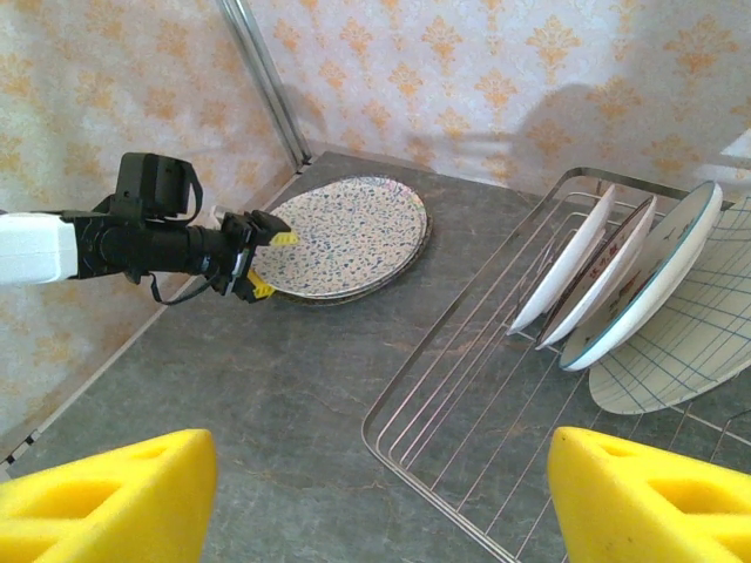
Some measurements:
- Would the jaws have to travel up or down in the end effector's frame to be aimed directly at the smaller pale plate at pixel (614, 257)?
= down
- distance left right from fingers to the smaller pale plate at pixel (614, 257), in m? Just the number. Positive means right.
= +0.20
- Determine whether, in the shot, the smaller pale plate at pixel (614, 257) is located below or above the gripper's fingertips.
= above
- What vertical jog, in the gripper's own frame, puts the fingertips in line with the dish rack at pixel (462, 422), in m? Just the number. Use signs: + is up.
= -0.28
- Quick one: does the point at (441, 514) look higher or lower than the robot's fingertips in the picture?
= lower
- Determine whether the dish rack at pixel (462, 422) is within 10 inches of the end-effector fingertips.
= no
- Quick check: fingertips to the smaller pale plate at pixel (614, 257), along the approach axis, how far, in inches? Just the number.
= 11
